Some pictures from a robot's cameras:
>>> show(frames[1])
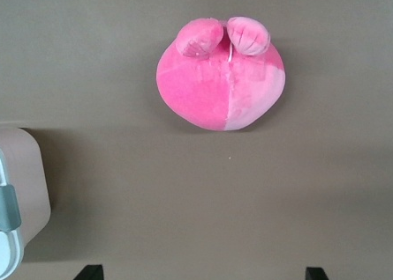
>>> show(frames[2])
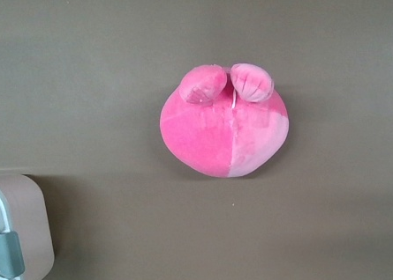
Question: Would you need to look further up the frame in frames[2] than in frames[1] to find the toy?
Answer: No.

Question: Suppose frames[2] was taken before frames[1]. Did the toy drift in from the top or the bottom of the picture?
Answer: The bottom.

